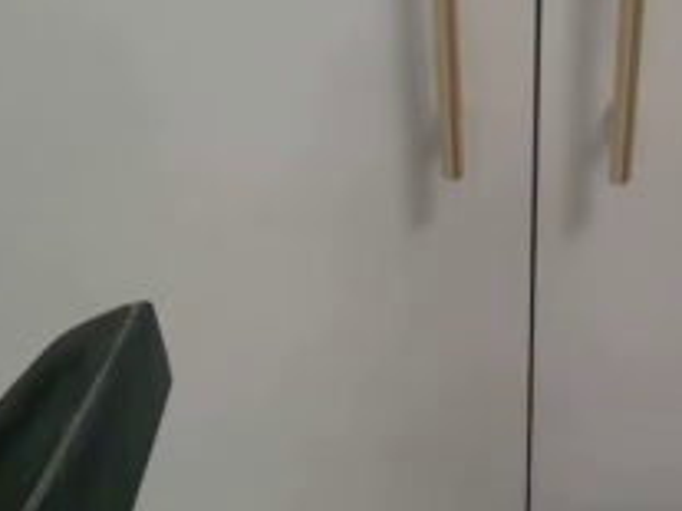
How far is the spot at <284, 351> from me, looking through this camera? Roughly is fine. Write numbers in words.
Twenty-two inches.

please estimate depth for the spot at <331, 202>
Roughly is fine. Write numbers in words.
Nineteen inches.

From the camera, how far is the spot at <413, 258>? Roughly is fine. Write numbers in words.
Twenty inches.

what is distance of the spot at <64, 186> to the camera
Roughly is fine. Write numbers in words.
Twenty inches.

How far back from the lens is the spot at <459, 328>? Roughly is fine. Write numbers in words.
Twenty-one inches.

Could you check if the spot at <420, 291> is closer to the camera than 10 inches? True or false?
False.

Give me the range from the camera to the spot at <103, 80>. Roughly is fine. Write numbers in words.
Nineteen inches.

